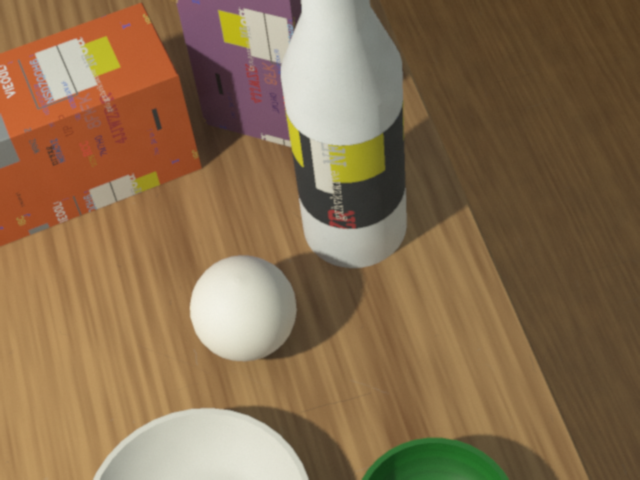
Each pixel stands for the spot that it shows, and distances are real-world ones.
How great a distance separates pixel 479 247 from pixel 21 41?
337 millimetres

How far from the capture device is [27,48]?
0.729 metres

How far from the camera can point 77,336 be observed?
2.382 feet

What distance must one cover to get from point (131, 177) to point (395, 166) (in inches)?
6.79

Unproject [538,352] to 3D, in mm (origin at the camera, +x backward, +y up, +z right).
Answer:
(-1701, -148, 287)

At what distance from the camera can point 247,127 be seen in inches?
31.00

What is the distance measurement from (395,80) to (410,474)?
0.199 m

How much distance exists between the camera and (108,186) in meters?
0.760

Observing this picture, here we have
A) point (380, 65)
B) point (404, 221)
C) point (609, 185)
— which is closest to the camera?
point (380, 65)

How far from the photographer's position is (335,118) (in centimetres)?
62.4

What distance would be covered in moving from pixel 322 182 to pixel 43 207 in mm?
180

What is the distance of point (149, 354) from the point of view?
0.716 m

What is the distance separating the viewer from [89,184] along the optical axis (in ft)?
2.466

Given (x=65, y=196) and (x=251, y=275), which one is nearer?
(x=251, y=275)

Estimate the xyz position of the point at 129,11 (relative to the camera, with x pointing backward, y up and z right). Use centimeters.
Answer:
(-73.9, 13.0, -10.9)

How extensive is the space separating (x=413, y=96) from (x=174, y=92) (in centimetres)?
16.2

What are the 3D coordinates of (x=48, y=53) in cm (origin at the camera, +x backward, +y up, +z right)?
(-72.6, 10.4, -15.2)

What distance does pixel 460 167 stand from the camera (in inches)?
73.73

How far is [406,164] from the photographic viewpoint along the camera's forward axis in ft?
2.542

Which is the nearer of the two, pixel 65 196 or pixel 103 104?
pixel 103 104

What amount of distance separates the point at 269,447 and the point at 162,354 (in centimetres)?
9.3

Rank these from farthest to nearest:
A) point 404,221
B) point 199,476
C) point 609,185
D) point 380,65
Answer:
point 609,185
point 404,221
point 199,476
point 380,65

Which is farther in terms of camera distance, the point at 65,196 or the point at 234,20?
the point at 65,196
